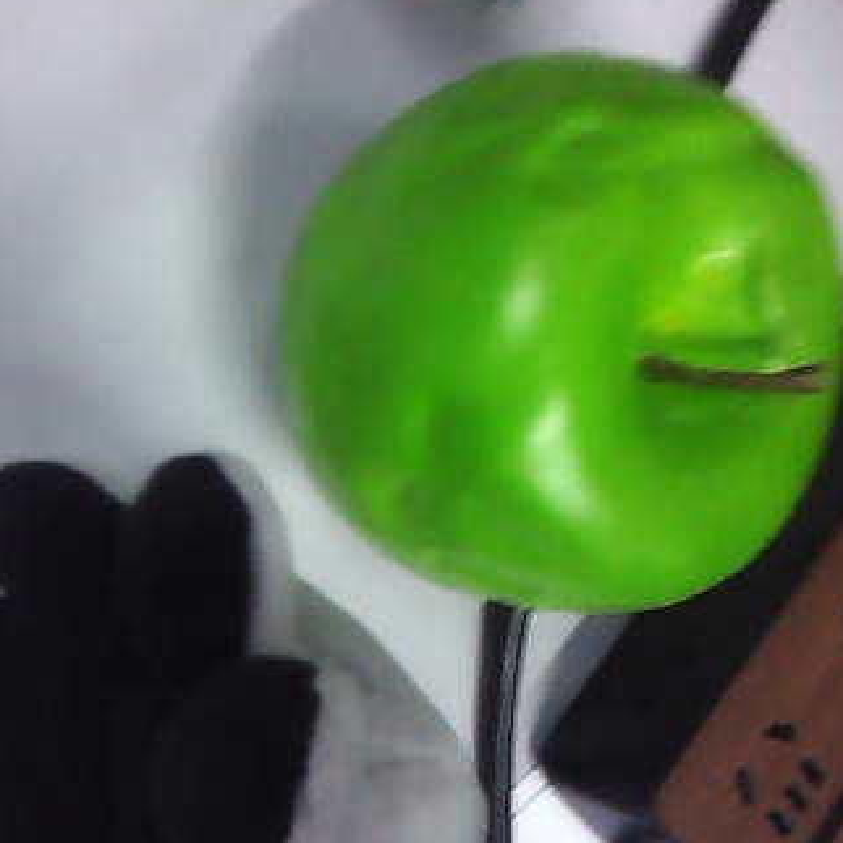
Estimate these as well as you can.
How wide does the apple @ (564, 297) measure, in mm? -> 78 mm
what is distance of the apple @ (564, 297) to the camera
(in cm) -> 14.4 cm
